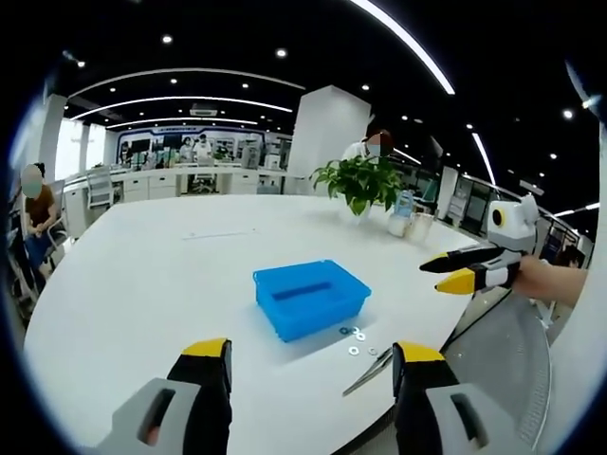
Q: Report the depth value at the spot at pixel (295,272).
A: Approximately 0.36 meters
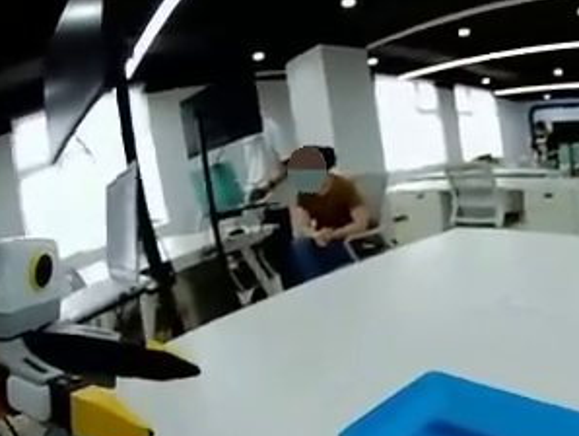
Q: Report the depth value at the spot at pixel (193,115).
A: Approximately 2.08 meters
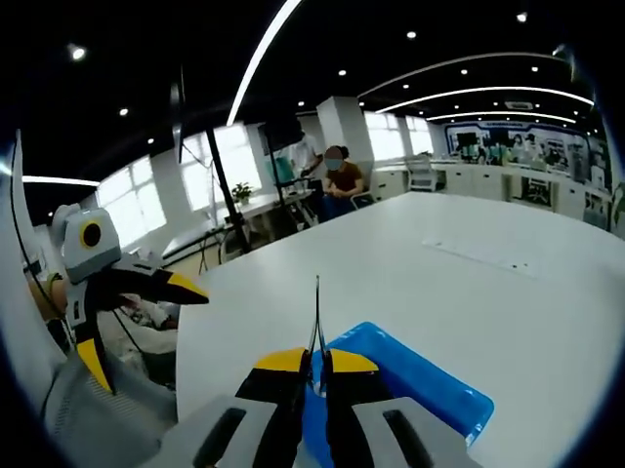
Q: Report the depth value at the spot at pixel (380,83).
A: Approximately 2.87 meters
